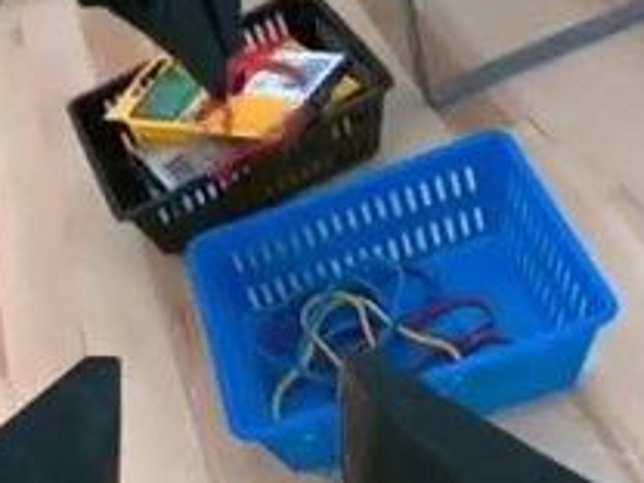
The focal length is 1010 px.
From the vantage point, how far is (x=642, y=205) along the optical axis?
1.635 feet

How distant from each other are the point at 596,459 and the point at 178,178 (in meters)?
0.243

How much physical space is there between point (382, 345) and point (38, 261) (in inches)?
8.47

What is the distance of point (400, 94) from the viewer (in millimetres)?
583

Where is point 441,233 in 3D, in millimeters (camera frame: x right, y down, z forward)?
(54, -4, 494)

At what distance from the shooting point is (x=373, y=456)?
0.309ft

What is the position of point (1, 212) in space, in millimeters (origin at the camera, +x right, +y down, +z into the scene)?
(-197, -18, 594)

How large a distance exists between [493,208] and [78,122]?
22.6 centimetres

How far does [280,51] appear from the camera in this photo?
53.3 cm

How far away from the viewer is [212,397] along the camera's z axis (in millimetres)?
475

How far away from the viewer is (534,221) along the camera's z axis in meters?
0.451

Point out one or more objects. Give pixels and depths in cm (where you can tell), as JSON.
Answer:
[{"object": "blue bin", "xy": [397, 298], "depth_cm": 48.2}, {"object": "black bin", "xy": [233, 113]}]

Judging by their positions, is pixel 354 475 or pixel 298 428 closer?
pixel 354 475

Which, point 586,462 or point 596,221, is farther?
point 596,221

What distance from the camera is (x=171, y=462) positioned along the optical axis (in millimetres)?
456

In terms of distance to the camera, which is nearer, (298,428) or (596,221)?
(298,428)

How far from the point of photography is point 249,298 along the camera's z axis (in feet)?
1.595

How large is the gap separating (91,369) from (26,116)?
589mm
